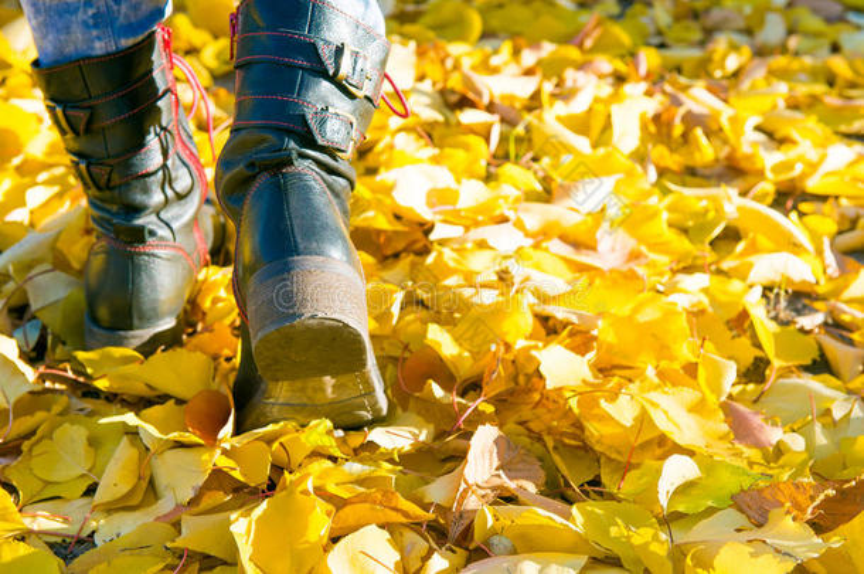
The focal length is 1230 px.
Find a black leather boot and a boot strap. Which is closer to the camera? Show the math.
Black leather boot: pixel (132, 189), depth ≈ 92.9 cm
Boot strap: pixel (317, 60), depth ≈ 81.3 cm
Compare the depths: 81.3 < 92.9
Closer to the camera: boot strap
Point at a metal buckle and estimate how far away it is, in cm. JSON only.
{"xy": [347, 67], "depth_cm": 82.0}
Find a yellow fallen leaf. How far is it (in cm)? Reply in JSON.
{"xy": [531, 530], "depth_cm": 76.9}
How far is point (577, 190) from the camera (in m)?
1.12
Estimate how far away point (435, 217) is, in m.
1.06
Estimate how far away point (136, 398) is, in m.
0.93
